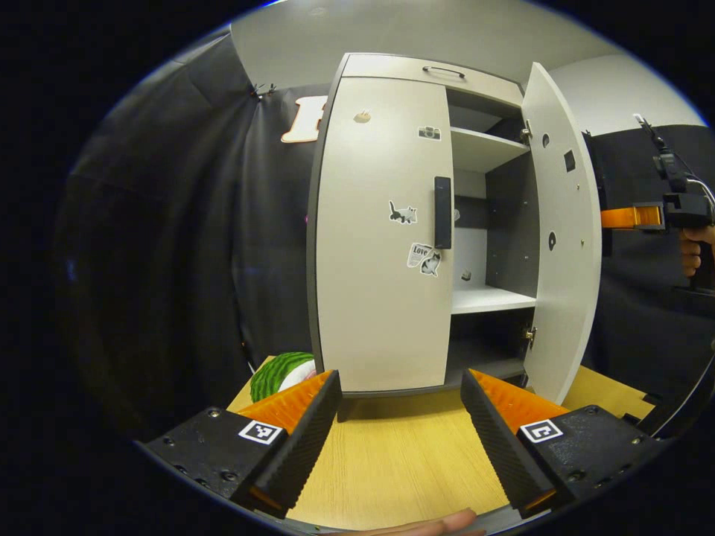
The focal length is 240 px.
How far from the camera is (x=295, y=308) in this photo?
870 millimetres

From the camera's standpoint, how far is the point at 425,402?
0.527 metres

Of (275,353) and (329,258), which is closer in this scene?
(329,258)

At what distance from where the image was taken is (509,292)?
0.545 metres

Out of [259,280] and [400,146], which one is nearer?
[400,146]

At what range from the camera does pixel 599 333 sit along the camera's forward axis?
626 millimetres

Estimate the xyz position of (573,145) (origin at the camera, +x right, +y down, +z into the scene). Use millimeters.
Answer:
(393, -280, 251)

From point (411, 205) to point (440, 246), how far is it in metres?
0.097

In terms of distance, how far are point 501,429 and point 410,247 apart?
362mm

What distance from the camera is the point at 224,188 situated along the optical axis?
0.735 metres

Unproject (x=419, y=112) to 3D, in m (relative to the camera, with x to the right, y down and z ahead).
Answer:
(0.106, -0.359, 0.371)

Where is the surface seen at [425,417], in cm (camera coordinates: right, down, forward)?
(15.0, 42.7, 47.0)

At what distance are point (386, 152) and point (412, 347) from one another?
16.55 inches

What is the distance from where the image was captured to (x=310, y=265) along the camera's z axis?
40.9 cm

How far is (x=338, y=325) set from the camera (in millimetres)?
424

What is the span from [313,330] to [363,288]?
0.130 meters

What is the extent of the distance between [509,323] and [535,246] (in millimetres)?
280

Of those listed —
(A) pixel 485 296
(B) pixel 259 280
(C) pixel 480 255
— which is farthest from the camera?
(B) pixel 259 280

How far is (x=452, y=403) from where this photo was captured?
506 millimetres

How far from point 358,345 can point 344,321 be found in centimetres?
6.2

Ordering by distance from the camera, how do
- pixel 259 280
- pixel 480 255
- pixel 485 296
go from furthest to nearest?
pixel 259 280 > pixel 480 255 > pixel 485 296

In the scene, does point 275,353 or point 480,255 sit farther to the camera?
point 275,353

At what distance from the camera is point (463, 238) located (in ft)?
2.236
